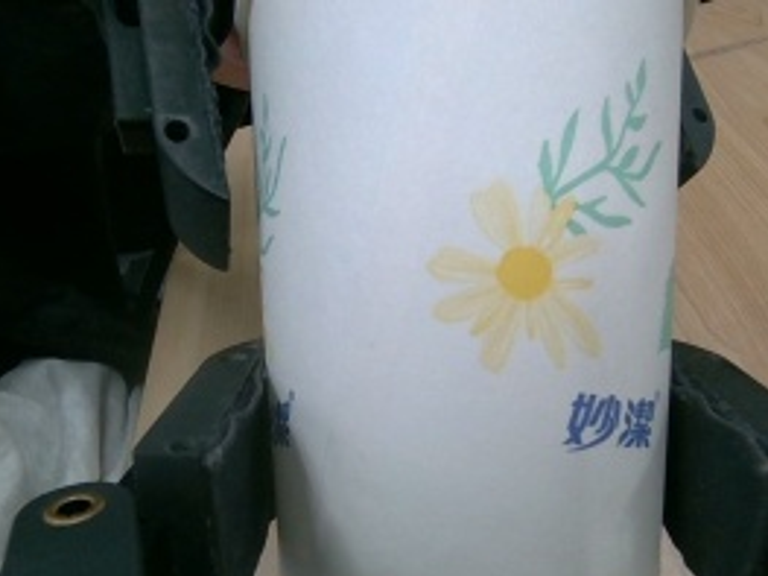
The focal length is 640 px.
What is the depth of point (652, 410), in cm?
7.7
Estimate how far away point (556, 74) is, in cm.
6.5
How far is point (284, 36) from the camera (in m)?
0.07
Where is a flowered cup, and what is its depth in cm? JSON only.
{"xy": [465, 124], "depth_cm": 6.6}
